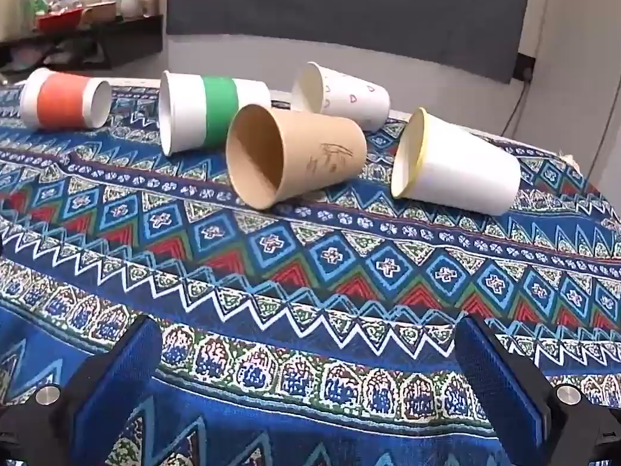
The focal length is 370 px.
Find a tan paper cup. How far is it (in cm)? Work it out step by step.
Pixel: (266, 143)
Endpoints: (226, 153), (361, 171)
Size in pixels = √((361 - 226)² + (171 - 153)²) = 136 px
Real size ≈ 10.2 cm
Distance = focal length × real size / size in pixels = 370 × 10.2 / 136 = 27.7 cm
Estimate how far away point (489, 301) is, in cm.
19.6
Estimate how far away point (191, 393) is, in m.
0.133
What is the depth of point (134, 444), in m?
0.108
